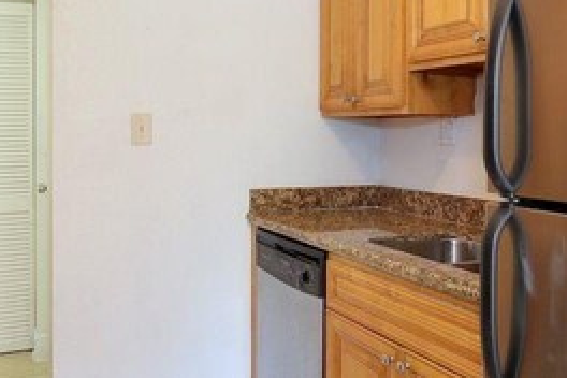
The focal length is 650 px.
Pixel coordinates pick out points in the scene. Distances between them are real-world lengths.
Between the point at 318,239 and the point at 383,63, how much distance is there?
0.73 metres

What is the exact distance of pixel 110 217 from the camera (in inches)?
105

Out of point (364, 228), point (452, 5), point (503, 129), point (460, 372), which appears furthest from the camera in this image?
point (364, 228)

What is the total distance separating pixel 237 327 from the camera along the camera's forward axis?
9.58 ft

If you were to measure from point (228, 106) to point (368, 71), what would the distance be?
637 mm

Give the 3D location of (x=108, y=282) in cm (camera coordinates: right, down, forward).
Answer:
(-70, 36, 269)

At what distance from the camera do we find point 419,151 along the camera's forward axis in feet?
9.27

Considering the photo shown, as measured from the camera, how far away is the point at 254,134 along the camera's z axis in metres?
2.87

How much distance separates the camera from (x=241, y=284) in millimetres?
2914

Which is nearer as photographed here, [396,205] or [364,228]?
[364,228]

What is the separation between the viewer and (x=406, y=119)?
2.90 m

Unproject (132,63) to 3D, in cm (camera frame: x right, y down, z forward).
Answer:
(-62, -52, 264)

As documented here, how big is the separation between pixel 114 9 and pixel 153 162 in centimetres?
64

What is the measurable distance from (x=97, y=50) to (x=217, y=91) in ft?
1.71

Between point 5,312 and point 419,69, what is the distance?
9.30ft

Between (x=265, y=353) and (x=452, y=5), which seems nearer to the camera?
(x=452, y=5)

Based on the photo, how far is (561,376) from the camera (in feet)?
3.80

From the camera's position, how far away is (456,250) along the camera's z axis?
7.79ft

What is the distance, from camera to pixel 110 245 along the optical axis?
2.68m

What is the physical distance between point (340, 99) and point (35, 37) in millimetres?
1959

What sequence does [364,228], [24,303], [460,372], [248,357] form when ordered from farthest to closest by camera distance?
1. [24,303]
2. [248,357]
3. [364,228]
4. [460,372]

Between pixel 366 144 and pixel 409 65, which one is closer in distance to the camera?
pixel 409 65

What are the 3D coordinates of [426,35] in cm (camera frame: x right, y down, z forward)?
(50, -54, 221)
